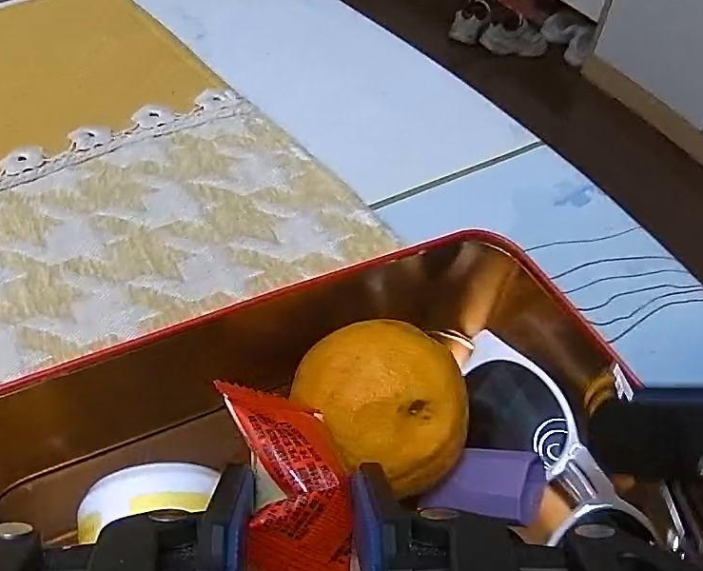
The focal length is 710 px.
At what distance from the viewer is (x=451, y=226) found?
32.6 cm

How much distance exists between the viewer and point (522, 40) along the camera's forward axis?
1.99 m

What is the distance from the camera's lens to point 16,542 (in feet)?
0.28

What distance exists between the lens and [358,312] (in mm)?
222

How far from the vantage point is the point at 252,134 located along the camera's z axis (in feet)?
1.13

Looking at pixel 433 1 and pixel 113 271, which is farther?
pixel 433 1

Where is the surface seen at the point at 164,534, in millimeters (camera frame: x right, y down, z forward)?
(-28, 37, 99)

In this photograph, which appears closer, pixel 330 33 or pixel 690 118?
pixel 330 33

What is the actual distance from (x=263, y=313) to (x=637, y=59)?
1.94 m

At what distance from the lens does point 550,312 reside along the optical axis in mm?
219

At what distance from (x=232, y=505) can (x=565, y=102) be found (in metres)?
1.94

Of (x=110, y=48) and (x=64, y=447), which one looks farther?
(x=110, y=48)

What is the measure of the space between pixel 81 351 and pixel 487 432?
14.5cm

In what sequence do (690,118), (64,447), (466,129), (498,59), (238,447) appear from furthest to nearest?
(498,59) → (690,118) → (466,129) → (238,447) → (64,447)

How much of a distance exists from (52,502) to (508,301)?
159 millimetres

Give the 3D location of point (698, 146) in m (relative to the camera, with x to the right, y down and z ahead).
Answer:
(0.955, -0.385, 1.767)

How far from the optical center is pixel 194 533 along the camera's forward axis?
0.340 ft

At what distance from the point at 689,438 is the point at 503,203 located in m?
0.22

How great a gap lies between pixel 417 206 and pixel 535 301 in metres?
0.12

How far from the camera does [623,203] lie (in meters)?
1.60

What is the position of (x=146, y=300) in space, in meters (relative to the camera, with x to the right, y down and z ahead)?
(-0.078, 0.005, 0.266)

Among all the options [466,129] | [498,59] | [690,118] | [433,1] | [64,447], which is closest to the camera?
[64,447]

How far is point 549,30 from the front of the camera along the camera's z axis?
2.09 meters
